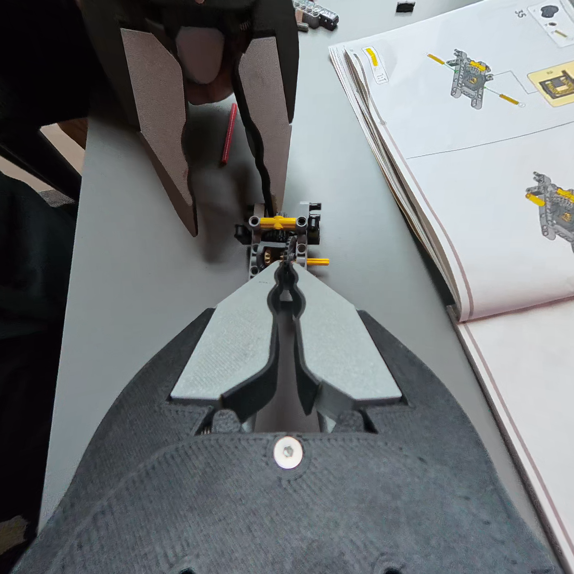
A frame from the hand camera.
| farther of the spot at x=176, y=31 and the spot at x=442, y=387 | the spot at x=176, y=31 |
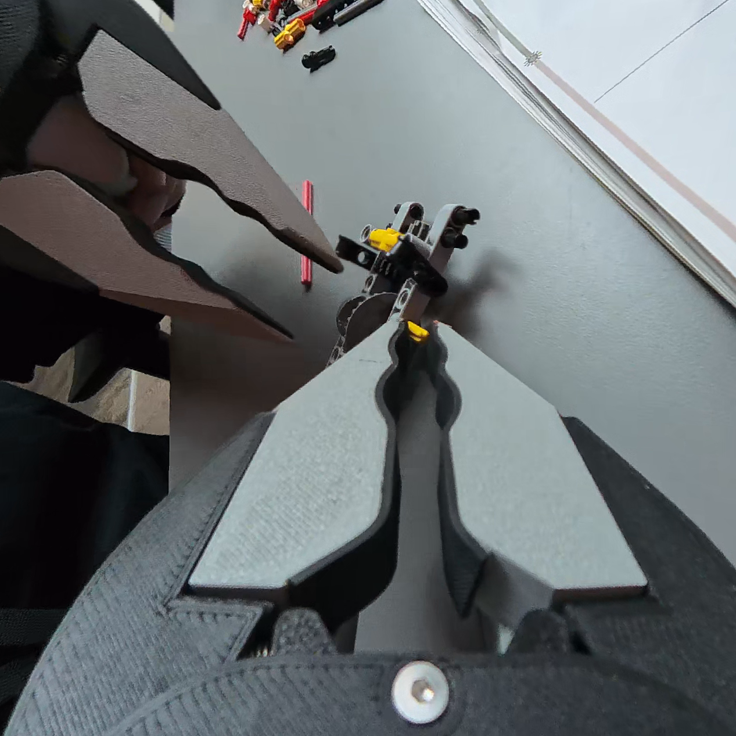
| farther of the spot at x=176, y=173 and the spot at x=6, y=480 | the spot at x=6, y=480 |
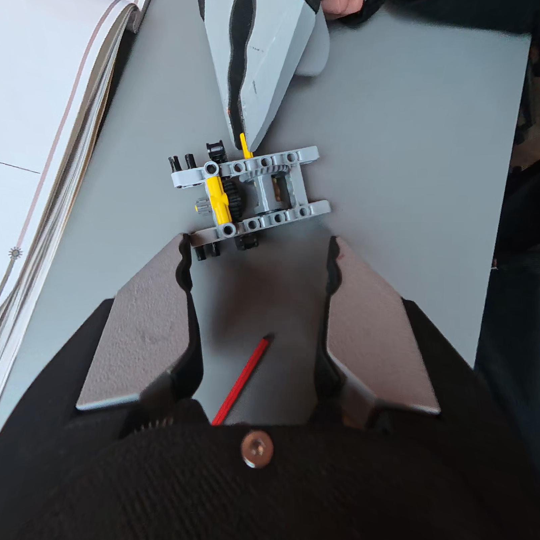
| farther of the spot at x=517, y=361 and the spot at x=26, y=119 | the spot at x=517, y=361 |
